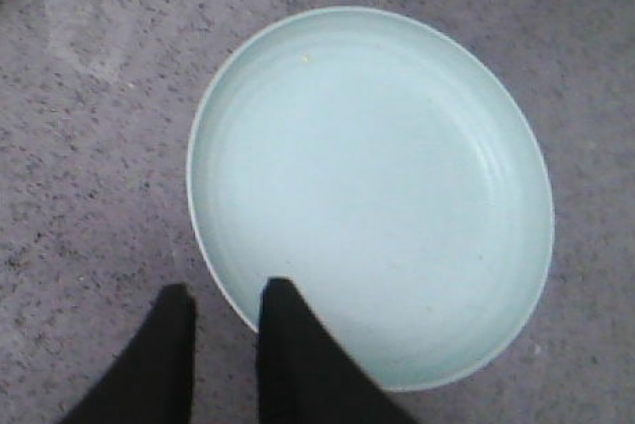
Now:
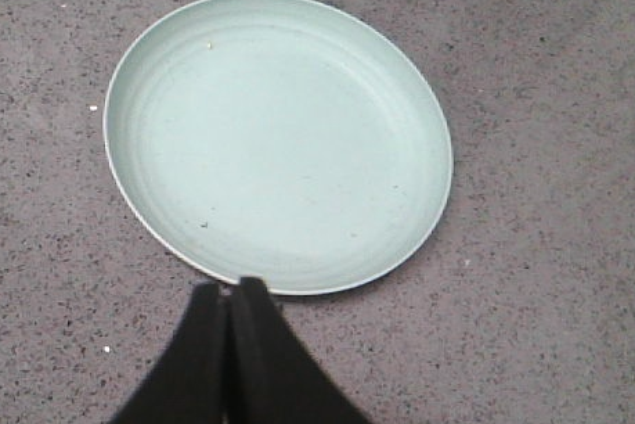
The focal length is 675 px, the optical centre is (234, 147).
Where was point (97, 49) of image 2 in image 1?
[180, 44]
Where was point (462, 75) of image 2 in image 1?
[566, 131]
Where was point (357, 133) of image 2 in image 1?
[450, 193]
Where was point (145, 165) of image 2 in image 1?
[221, 202]
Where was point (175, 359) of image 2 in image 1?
on the gripper
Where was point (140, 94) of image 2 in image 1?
[224, 114]
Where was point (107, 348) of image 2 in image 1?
hidden
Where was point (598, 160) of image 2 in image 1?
out of view
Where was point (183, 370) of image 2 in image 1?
on the gripper
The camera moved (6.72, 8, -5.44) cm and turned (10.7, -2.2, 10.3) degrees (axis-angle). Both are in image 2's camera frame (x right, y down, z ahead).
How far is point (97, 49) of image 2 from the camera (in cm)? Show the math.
In image 1: (180, 44)
Lens distortion: small
Without the rotation = (180, 44) rotated by (-10.7, 2.2, -10.3) degrees = (200, 179)
Shift in y = 179 - 49 = 130 px
Pixels from centre = 179 - 147 = 32 px
Depth = (focal length * move down - pixels from centre * move ahead) / shift = (675 * 8 - 32 * (-5.44)) / 130 = (5400 - (-174.08)) / 130 = 5574.08 / 130 = 42.9 cm
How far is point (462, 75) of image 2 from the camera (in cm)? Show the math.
In image 1: (566, 131)
Lens distortion: small
Without the rotation = (566, 131) rotated by (-10.7, 2.2, -10.3) degrees = (603, 195)
Shift in x = 603 - 462 = 141 px
Pixels from centre = 603 - 234 = 369 px
Depth = (focal length * move right - pixels from centre * move ahead) / shift = (675 * 6.72 - 369 * (-5.44)) / 141 = (4536 - (-2007.36)) / 141 = 6543.36 / 141 = 46.4 cm
